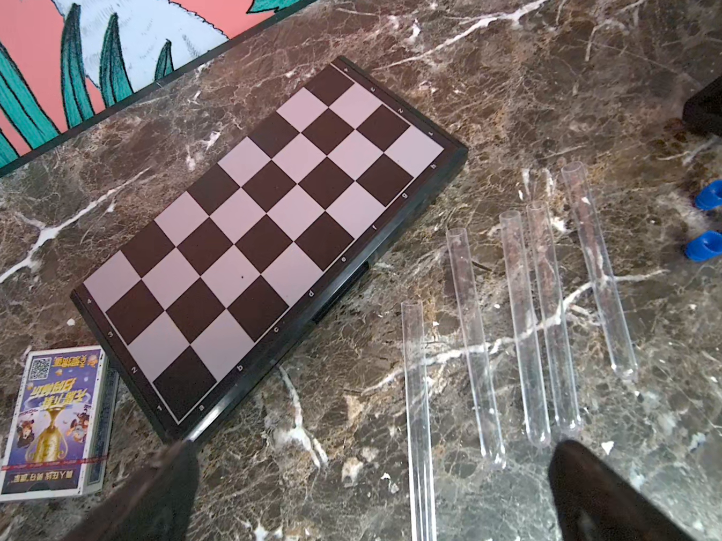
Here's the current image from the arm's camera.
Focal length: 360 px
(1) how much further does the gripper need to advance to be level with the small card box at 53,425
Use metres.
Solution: 0.105
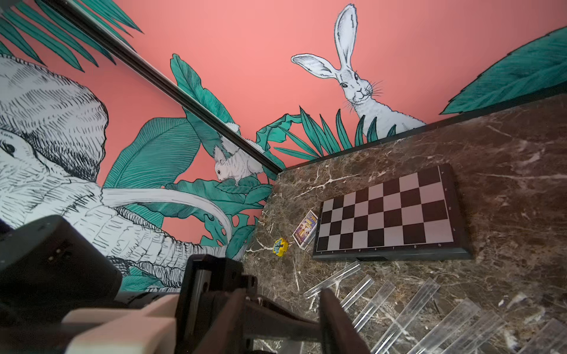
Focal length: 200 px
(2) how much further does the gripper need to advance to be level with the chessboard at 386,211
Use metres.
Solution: 0.252
